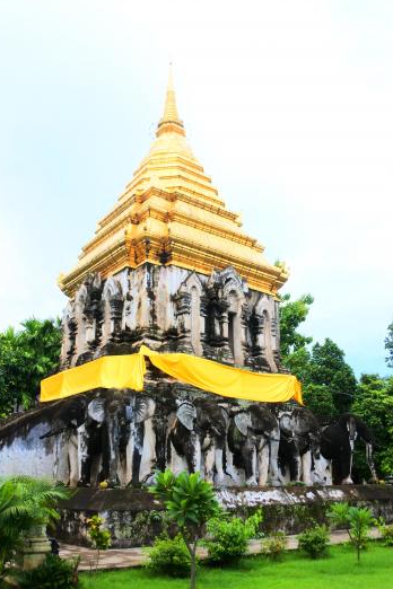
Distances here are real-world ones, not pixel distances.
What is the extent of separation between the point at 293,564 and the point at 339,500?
5.83m

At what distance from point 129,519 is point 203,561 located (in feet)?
6.42

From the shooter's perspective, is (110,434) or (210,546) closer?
(210,546)

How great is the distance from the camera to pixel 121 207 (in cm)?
1963

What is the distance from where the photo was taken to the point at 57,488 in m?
8.30

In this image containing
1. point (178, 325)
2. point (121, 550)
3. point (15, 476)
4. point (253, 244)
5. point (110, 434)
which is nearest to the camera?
point (15, 476)

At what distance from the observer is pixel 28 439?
15.9 metres

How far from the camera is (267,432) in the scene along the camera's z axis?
604 inches

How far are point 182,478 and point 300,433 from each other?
920 centimetres

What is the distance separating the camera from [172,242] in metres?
16.7

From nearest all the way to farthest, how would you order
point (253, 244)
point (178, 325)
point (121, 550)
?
point (121, 550) → point (178, 325) → point (253, 244)

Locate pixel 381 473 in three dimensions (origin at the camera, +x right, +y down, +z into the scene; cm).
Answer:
(761, 737, 2397)

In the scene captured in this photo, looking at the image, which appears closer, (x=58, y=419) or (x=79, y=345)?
(x=58, y=419)

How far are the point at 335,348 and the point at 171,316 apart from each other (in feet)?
38.6

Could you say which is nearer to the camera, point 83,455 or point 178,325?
point 83,455

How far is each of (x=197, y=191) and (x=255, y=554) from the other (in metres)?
12.8

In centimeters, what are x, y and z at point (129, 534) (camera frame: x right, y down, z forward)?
(-126, 448, 1086)

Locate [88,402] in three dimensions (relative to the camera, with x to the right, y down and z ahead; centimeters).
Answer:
(-253, 253, 1365)

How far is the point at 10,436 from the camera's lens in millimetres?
15850

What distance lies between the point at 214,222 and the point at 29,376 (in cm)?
1147

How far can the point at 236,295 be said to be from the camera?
58.2ft

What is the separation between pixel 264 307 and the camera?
18972 mm

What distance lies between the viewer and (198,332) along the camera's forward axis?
54.3ft
